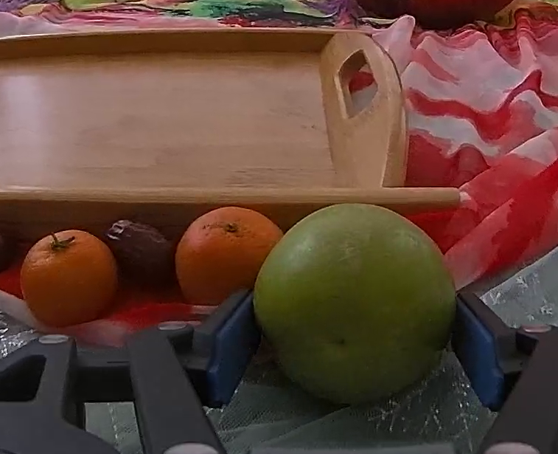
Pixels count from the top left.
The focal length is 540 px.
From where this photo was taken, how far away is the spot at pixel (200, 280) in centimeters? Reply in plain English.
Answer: The depth at the spot at pixel (200, 280) is 17.7 centimeters.
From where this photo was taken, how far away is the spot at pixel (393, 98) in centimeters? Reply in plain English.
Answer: The depth of the spot at pixel (393, 98) is 25.2 centimeters.
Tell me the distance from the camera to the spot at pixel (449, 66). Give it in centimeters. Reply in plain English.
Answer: The camera's distance to the spot at pixel (449, 66) comes out to 39.7 centimeters.
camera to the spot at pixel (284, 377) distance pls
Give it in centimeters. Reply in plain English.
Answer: In camera coordinates, the spot at pixel (284, 377) has a depth of 15.5 centimeters.
